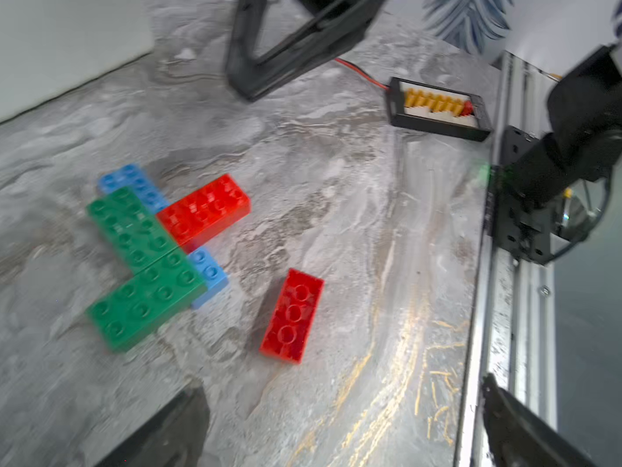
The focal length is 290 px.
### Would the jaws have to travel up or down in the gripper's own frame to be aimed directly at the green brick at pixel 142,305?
Move down.

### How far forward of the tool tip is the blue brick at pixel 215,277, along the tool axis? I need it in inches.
Roughly 5.0 in.

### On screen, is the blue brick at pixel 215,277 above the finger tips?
Yes.

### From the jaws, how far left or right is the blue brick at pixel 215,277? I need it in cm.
Roughly 9.9 cm to the left.

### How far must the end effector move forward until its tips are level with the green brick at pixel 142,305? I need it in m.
0.089 m.

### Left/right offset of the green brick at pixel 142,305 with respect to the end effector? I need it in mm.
130 mm to the left, roughly.

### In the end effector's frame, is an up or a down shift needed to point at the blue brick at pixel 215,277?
The gripper should go down.

